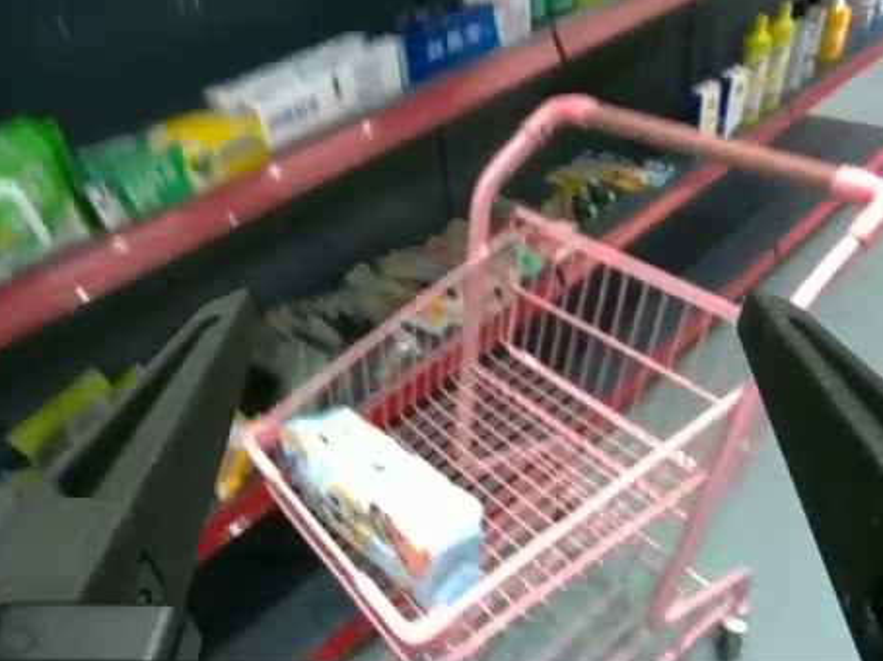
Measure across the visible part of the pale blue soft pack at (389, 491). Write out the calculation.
Actual size ≈ 11.1 cm
Edge pixels: (349, 540), (418, 457)
Size in the image = √((418 - 349)² + (540 - 457)²) = 108 px
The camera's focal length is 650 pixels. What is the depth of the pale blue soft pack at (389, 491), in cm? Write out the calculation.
Distance from the camera = focal length · actual size / size in the image = 650 · 11.1 / 108 = 66.8 cm
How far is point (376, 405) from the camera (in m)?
0.945
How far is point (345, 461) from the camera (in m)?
0.637
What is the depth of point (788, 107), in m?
1.451
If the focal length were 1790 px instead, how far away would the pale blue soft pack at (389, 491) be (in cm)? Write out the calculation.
Distance from the camera = focal length · actual size / size in the image = 1790 · 11.1 / 108 = 184.0 cm
